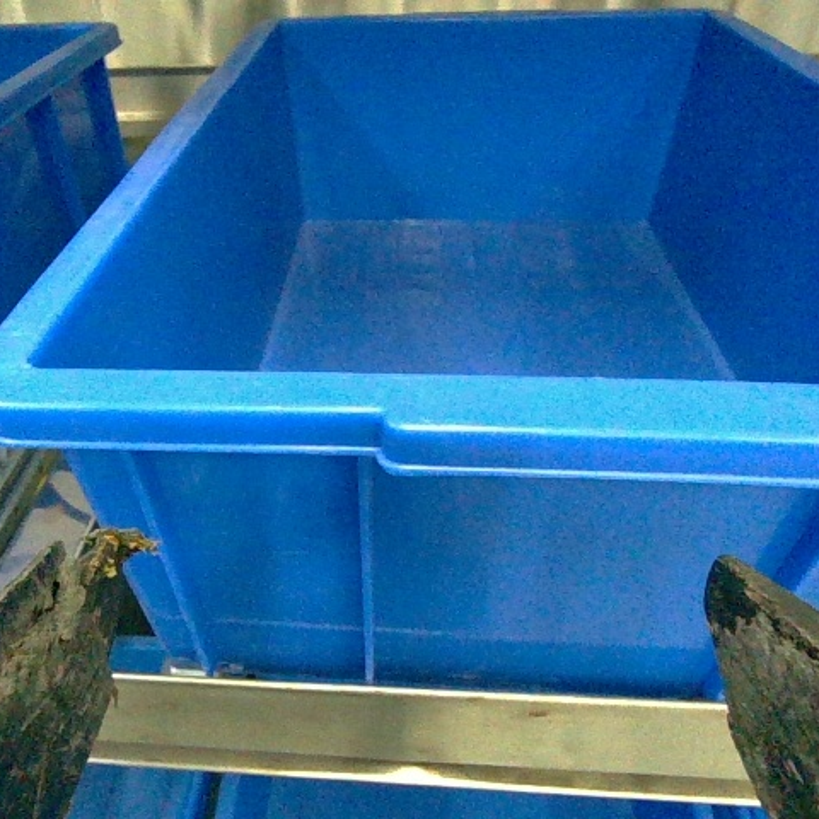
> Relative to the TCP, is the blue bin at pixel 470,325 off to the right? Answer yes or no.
Yes
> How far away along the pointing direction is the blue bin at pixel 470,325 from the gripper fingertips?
Roughly 39.6 centimetres.
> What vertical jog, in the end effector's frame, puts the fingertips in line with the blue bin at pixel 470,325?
Down 12.5 centimetres.
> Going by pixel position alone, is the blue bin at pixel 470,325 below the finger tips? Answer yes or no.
No.
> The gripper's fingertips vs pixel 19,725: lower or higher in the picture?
Higher.
